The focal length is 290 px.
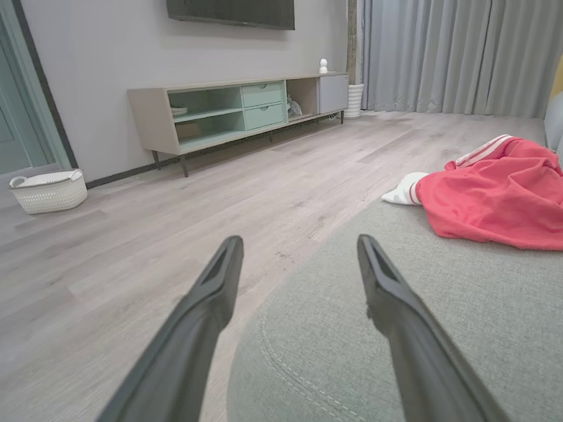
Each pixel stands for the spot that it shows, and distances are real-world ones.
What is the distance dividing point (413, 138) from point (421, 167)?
78.8 cm

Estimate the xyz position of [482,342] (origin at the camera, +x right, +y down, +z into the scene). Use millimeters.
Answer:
(145, 95, 189)

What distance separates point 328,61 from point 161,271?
9.894 ft

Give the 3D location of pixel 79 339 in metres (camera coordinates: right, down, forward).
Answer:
(-0.512, 0.326, 0.727)

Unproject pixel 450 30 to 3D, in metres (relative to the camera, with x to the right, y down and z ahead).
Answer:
(1.857, -1.996, 3.042)

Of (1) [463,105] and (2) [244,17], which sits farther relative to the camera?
(1) [463,105]

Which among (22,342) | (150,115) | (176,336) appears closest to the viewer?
(176,336)

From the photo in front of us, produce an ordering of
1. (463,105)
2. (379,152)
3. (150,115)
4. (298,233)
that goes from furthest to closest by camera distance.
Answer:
(463,105) > (379,152) > (150,115) > (298,233)

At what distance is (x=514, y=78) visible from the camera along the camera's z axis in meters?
2.83

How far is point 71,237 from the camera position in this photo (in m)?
1.23

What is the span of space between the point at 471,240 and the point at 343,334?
0.573ft

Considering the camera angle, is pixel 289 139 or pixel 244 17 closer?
pixel 244 17

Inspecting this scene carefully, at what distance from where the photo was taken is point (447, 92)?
3.27 metres

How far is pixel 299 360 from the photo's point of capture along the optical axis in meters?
0.22

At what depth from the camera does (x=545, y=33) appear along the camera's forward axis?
2545 millimetres

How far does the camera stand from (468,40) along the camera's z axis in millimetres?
2970

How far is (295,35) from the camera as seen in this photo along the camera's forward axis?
271.4 cm

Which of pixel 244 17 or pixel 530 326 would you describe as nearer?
pixel 530 326

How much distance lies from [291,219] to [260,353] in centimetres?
98.9

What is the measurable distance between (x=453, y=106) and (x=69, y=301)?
12.786ft

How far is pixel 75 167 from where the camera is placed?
5.518 ft

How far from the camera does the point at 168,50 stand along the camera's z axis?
1898 millimetres

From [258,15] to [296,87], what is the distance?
0.67 meters
